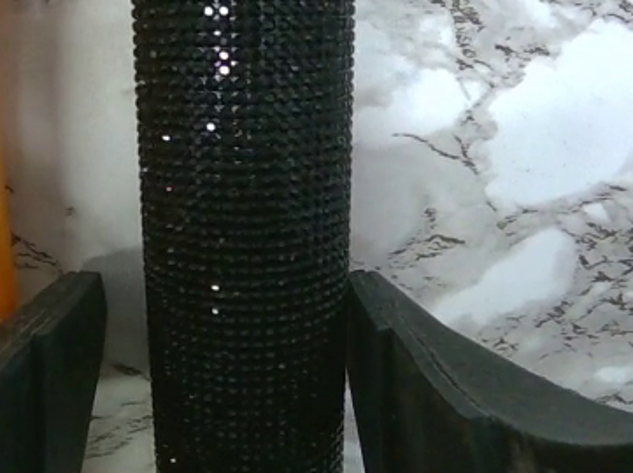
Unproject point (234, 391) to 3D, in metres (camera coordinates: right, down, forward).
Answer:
(-0.014, 0.027, 0.120)

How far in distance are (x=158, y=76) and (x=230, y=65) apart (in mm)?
13

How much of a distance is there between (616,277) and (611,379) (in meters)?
0.027

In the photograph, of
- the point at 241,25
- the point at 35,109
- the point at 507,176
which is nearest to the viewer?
the point at 241,25

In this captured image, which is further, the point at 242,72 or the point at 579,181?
the point at 579,181

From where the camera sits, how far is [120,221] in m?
0.149

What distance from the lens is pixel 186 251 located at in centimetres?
11.5

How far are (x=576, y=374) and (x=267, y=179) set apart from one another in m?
0.111

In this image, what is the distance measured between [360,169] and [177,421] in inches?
2.66

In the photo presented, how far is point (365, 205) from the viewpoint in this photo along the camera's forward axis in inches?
6.26

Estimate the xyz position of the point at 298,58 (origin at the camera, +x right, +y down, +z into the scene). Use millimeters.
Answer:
(-3, -28, 107)

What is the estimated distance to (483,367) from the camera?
3.69 inches

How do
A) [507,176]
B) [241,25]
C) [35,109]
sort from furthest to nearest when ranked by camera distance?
[507,176] > [35,109] > [241,25]

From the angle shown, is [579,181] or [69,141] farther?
[579,181]

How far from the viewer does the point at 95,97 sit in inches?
5.56

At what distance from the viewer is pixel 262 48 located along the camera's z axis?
0.105 metres

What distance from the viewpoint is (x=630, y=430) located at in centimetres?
7.0

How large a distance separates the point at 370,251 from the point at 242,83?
67 mm

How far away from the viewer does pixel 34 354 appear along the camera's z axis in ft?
0.341

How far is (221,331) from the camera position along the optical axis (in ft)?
0.385

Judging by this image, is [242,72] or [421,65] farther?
[421,65]

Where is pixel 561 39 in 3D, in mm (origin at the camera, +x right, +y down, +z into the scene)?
(55, -44, 158)

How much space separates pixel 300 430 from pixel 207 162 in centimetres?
5.2
